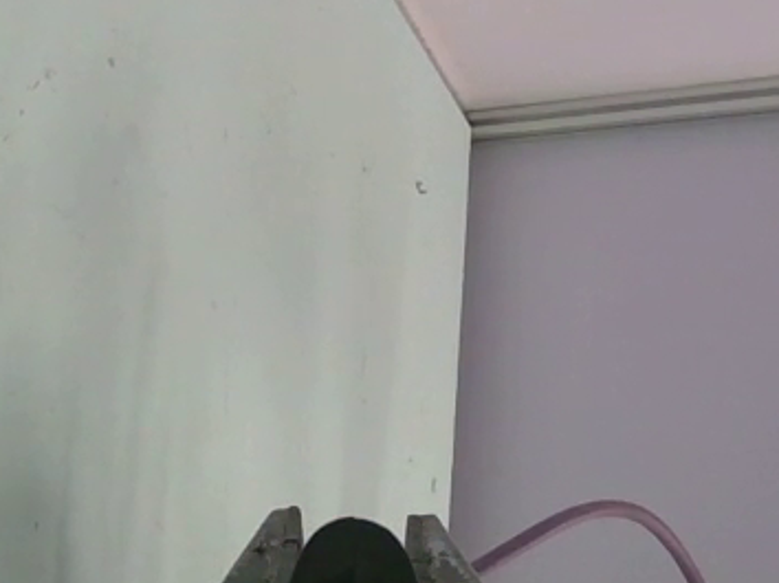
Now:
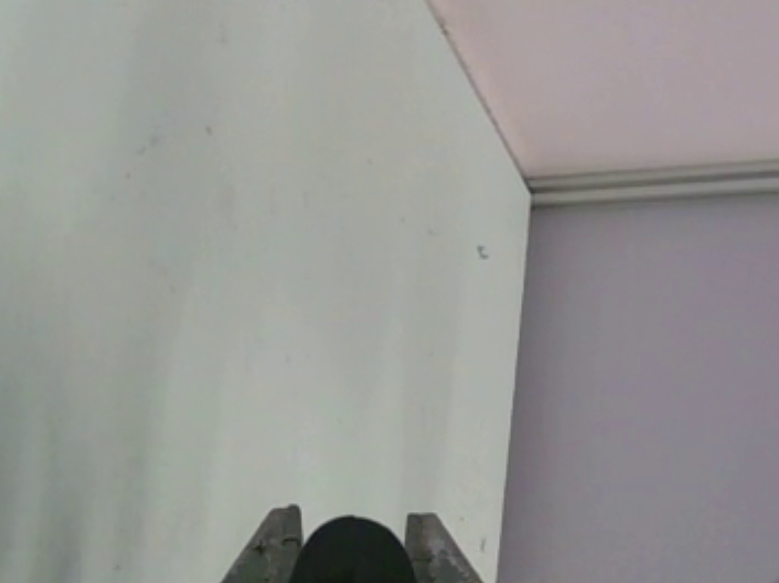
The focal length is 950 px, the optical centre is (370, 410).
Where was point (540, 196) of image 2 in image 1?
[480, 129]
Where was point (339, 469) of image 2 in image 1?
[278, 416]
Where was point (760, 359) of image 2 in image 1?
[707, 287]
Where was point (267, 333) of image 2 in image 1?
[190, 277]
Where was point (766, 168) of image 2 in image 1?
[708, 91]
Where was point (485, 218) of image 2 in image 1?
[423, 153]
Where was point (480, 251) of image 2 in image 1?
[420, 188]
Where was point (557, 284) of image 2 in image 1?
[502, 220]
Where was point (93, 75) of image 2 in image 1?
out of view
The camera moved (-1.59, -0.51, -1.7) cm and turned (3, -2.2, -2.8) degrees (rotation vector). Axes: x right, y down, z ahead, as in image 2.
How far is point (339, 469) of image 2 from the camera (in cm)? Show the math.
In image 1: (278, 416)
Lens distortion: small
Corrected for the turn = (278, 416) rotated by (-3, 2.2, 2.8) degrees = (313, 462)
Shift in x = 313 − 339 = -26 px
Pixels from centre = 313 − 370 = -57 px
Depth = (focal length × move right − pixels from centre × move ahead) ÷ shift = (950 × (-1.59) − (-57) × (-1.7)) ÷ (-26) = (-1510.5 − 96.9) ÷ (-26) = -1607.4 ÷ (-26) = 61.8 cm
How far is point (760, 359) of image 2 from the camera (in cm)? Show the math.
In image 1: (707, 287)
Lens distortion: small
Corrected for the turn = (707, 287) rotated by (-3, 2.2, 2.8) degrees = (751, 353)
Shift in x = 751 − 760 = -9 px, too small to triangulate
Depth ≈ 95.8 cm
